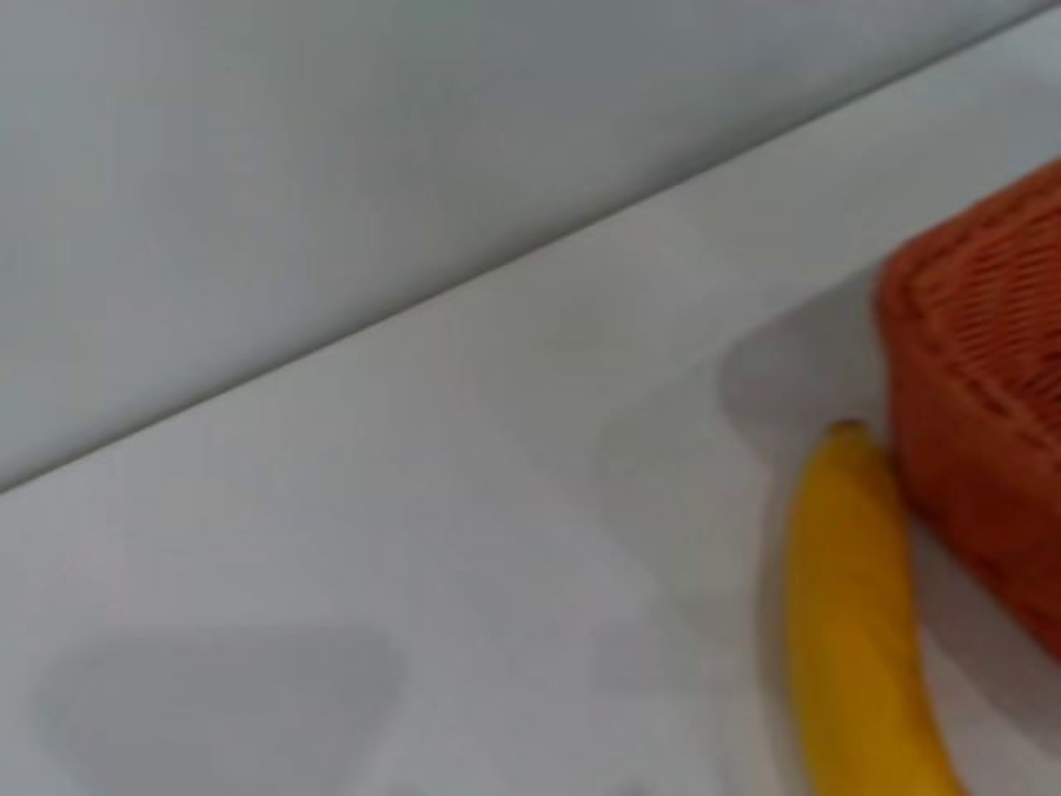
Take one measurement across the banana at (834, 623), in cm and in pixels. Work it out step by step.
Physical span ~ 4.1 cm
Edges: (784, 634), (914, 606)
Span in the image = sqrt((914 - 784)**2 + (634 - 606)**2) = 133 px
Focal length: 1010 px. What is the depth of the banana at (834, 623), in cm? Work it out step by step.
Distance = focal length * physical span / span in the image = 1010 * 4.1 / 133 = 31.1 cm
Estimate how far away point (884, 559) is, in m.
0.328
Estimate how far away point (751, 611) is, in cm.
34.8
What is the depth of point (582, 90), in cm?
39.3
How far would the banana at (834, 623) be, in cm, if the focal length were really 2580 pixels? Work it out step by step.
Distance = focal length * physical span / span in the image = 2580 * 4.1 / 133 = 79.5 cm
